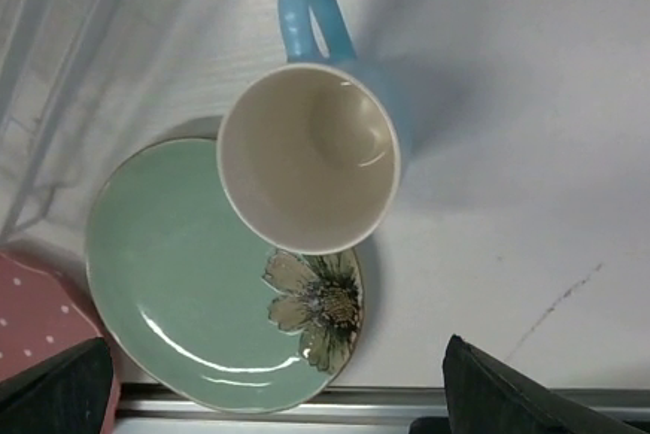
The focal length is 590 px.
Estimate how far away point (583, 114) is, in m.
0.305
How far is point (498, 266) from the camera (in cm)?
35.2
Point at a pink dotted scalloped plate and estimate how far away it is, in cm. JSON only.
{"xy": [3, 310], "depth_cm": 47.3}
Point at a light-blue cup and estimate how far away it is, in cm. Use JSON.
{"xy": [315, 139], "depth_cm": 33.7}
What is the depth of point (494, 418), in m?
0.112
